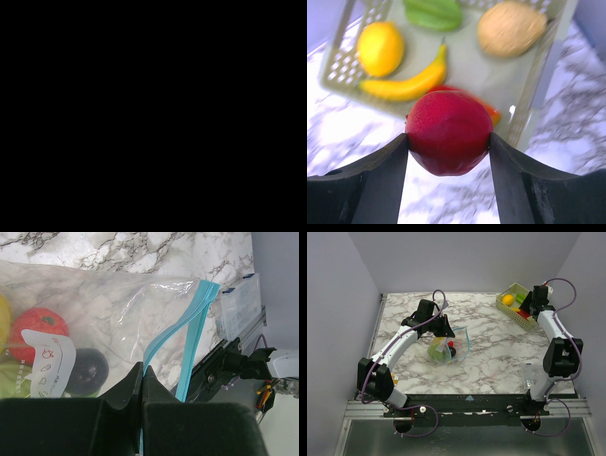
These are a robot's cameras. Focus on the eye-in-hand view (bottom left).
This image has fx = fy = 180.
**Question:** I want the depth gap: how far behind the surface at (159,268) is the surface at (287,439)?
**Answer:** roughly 167.9 cm

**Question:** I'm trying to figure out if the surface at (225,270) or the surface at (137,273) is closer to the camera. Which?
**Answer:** the surface at (137,273)

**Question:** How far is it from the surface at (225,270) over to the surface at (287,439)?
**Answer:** roughly 239.8 cm

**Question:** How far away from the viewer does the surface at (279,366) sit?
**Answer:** roughly 44.2 cm

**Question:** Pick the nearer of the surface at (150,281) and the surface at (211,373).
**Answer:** the surface at (150,281)

